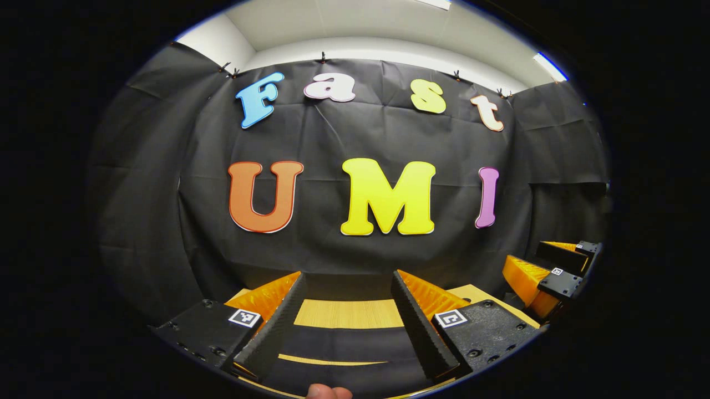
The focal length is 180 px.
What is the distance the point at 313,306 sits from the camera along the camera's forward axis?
0.507 metres

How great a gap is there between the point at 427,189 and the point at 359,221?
0.272 m

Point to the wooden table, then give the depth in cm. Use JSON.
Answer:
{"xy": [346, 313], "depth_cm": 47.7}

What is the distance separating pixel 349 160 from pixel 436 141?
35.5cm

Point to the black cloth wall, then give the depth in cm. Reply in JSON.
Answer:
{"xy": [360, 138], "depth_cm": 56.7}

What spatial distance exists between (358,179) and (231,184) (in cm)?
46.7

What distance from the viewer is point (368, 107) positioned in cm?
57.0

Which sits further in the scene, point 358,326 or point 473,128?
point 473,128

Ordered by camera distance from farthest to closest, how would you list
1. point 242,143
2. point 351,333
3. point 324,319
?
point 242,143, point 324,319, point 351,333

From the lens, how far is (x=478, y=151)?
0.587 metres

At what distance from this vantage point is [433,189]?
587 mm

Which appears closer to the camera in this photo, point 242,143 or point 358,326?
point 358,326

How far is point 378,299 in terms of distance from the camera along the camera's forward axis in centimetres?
58.5

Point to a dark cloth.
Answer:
[344, 346]

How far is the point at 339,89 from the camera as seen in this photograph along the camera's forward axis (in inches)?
22.01

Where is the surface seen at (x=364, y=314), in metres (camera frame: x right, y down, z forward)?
(0.039, 0.414, 0.473)

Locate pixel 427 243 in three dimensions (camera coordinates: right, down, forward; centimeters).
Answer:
(27.2, 16.5, 58.8)

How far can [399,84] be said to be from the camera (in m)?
0.578

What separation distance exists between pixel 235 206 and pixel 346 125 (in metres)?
0.517

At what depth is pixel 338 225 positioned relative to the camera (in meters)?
0.565
